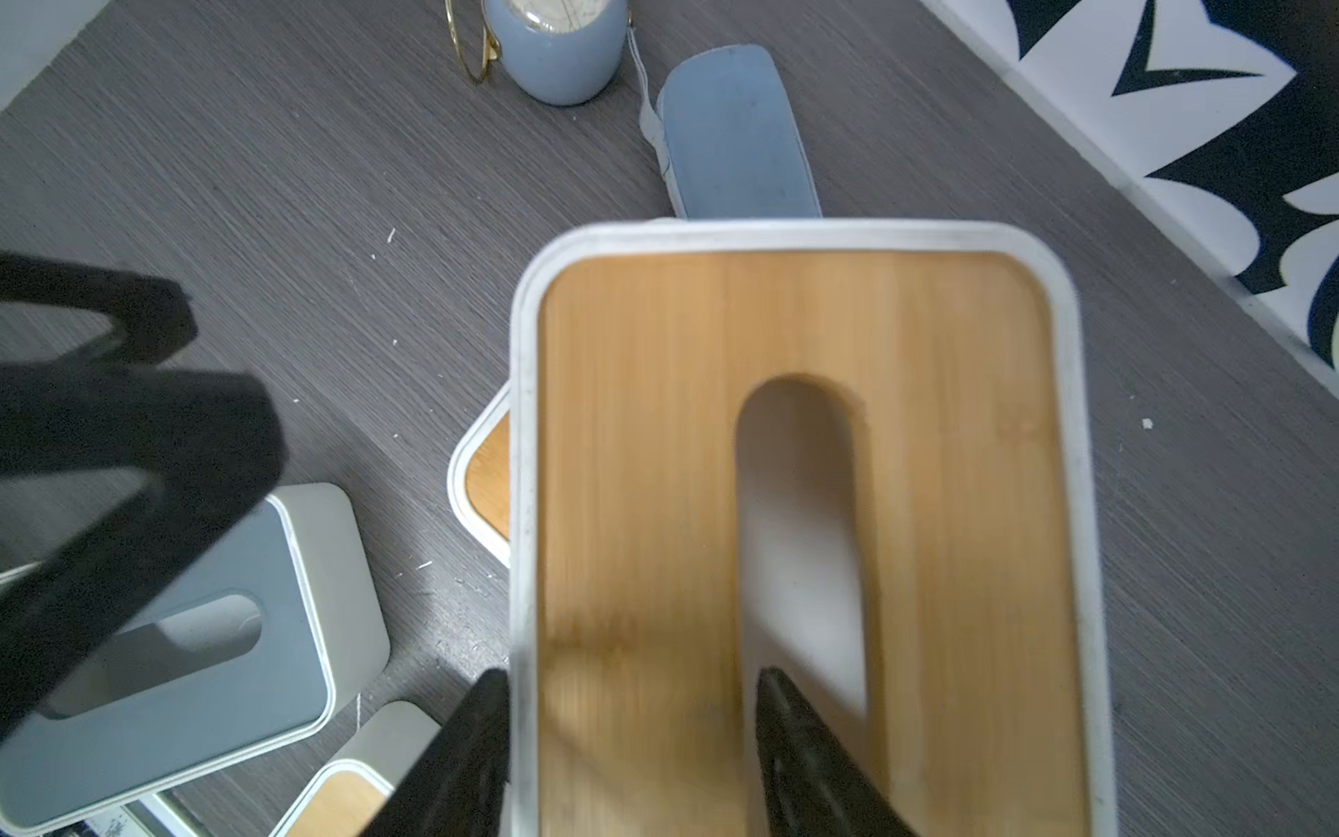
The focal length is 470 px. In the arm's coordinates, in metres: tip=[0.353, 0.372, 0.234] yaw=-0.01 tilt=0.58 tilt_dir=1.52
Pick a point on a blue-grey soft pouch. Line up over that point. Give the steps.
Blue-grey soft pouch: at (718, 126)
Going straight down, the gripper lands at: (647, 689)
Gap right in the image: about 0.046 m
Gap up in the image: about 0.238 m
Image right, in the arm's axes = (cos(yaw), sin(yaw)) = (cos(-0.01), sin(-0.01)) = (1.000, -0.010)
Image up, in the arm's axes = (-sin(yaw), cos(yaw)) = (0.010, 1.000)
Move = gap right * image right + gap up * image up = 0.046 * (1.000, -0.010) + 0.238 * (0.010, 1.000) = (0.048, 0.238) m
Goal = tip + move = (0.353, 0.372) + (0.048, 0.238) = (0.401, 0.610) m
Distance to move = sqrt(0.048^2 + 0.238^2) = 0.243 m
Lined up before moving (within 0.02 m)? 0.243 >= 0.02, so no
